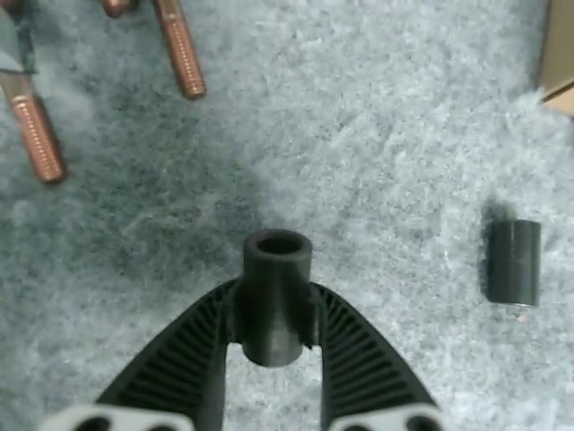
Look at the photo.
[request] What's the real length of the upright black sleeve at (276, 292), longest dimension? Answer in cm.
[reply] 3.8 cm
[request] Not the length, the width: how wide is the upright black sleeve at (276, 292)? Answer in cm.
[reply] 2.3 cm
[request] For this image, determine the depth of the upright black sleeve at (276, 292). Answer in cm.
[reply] 10.3 cm
